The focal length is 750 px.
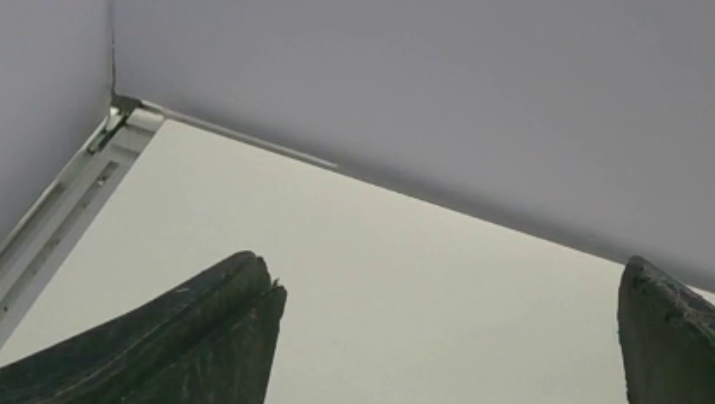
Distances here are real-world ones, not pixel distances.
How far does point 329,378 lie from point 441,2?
28.8cm

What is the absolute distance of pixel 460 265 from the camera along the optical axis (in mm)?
638

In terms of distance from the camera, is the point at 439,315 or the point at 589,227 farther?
the point at 589,227

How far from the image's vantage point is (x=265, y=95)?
0.668 metres

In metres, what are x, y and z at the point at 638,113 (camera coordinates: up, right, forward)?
(0.071, 0.223, 0.568)

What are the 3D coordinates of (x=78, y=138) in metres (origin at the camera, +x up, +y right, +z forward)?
(0.054, -0.234, 0.679)

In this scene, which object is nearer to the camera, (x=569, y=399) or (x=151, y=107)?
(x=569, y=399)

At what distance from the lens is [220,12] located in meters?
0.620

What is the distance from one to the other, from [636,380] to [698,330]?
3.3 centimetres

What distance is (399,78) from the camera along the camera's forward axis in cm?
61.2

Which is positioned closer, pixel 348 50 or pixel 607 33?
pixel 607 33

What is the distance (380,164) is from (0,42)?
31.0 cm

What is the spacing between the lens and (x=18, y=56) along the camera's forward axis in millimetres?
547

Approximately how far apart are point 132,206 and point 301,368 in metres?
0.193

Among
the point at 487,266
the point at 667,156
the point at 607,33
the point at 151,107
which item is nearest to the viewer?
the point at 607,33

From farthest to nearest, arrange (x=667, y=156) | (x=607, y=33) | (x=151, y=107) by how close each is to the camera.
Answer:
1. (x=151, y=107)
2. (x=667, y=156)
3. (x=607, y=33)

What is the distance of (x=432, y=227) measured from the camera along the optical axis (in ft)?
2.166

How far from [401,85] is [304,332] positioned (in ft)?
0.694

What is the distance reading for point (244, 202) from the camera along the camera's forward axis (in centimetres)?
64.5

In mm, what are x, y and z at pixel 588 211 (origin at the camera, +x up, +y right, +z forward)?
(-9, 208, 655)

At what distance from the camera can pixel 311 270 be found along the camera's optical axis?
611mm

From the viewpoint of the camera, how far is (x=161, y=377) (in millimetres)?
101
